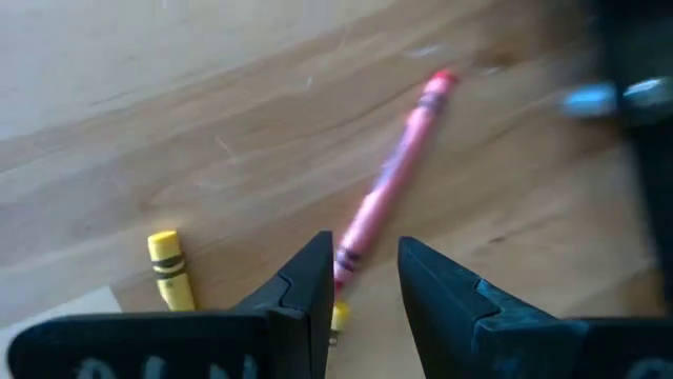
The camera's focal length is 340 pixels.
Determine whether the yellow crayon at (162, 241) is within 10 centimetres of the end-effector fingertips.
yes
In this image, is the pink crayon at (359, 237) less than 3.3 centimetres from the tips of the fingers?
yes
